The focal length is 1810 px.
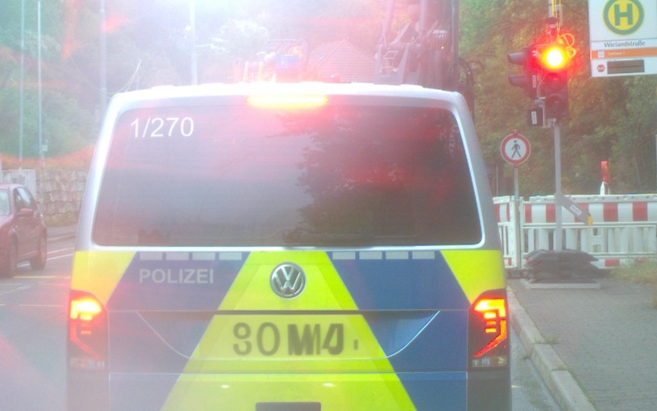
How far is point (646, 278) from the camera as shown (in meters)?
23.2

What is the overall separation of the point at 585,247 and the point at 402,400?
1754cm

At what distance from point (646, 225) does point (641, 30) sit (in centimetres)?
534

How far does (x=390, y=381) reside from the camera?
23.0ft

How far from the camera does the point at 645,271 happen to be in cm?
2324

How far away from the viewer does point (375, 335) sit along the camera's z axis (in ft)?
23.1

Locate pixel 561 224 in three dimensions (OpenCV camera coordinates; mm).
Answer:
(3142, 255, 24367)

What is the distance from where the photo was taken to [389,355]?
7011mm

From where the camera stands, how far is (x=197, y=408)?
7041 millimetres

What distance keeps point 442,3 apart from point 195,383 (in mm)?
50470

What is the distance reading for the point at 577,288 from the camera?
22.2m

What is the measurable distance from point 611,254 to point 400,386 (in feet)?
57.4

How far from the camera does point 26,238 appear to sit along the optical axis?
27.0 meters

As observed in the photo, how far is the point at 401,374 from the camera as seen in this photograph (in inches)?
276

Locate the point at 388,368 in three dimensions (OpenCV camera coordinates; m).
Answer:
(0.23, 0.63, 7.00)

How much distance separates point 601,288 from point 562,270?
6.78 feet

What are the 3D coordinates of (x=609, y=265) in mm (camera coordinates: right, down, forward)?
(3734, 791, 24021)
